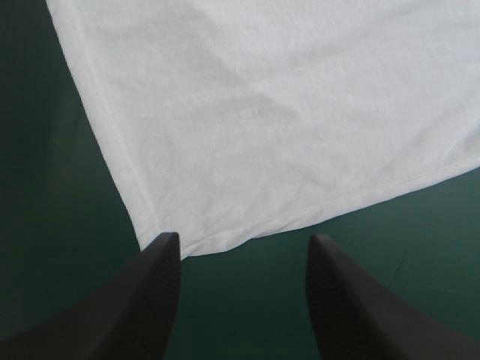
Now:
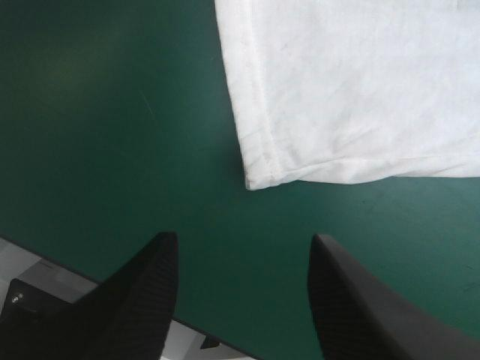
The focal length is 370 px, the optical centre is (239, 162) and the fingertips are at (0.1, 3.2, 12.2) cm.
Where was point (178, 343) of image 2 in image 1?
out of view
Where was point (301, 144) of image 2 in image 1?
[183, 230]
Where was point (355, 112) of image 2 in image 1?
[215, 198]
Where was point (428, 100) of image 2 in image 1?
[261, 179]
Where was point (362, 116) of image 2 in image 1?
[220, 200]
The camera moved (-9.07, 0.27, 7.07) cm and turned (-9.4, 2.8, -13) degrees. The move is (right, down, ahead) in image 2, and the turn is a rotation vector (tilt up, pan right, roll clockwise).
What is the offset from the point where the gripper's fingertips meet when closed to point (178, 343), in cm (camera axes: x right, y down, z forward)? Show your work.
Same point in image 1: out of view, so can't triangulate
Estimated depth ≈ 22.9 cm
Right of the camera = (x - centre x) × depth / focal length = (178 - 239) × 22.9 / 370 = -3.8 cm
Down from the camera = (y - centre y) × depth / focal length = (343 - 162) × 22.9 / 370 = 11.2 cm
From the fingertips = (right, down, depth) - fingertips = (-3.8, 11.2, 22.9) - (0.1, 3.2, 12.2) = (-3.9, 8.0, 10.7) cm
Between the fingers? no
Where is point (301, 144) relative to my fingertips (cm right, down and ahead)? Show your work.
Same point in image 1: (183, 230)
Lens distortion: small
With the camera's turn undone = (183, 230) rotated by (9.4, -2.8, 13) degrees = (158, 153)
Shift in x = 158 - 301 = -143 px
Pixels from centre = 158 - 239 = -81 px
Depth = (focal length × move right - pixels from centre × move ahead) / shift = (370 × (-9.07) - (-81) × 7.07) / (-143) = (-3355.9 - (-572.67)) / (-143) = -2783.23 / (-143) = 19.5 cm
Right of the camera = (x - centre x) × depth / focal length = (301 - 239) × 19.5 / 370 = 3.3 cm
Down from the camera = (y - centre y) × depth / focal length = (144 - 162) × 19.5 / 370 = -0.9 cm
From the fingertips = (right, down, depth) - fingertips = (3.3, -0.9, 19.5) - (0.1, 3.2, 12.2) = (3.2, -4.1, 7.3) cm
Between the fingers? no
